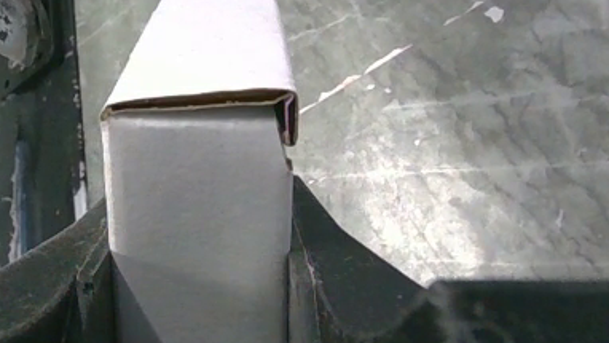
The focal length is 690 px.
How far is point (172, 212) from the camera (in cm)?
9.3
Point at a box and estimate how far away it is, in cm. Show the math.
Pixel: (198, 114)
Edges: (109, 234), (289, 234)
Size in pixels = 289 - 109 = 180 px
Physical size: about 2.5 cm
Depth = focal length * physical size / size in pixels = 690 * 2.5 / 180 = 9.6 cm
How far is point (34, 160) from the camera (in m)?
0.466
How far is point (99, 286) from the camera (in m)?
0.095
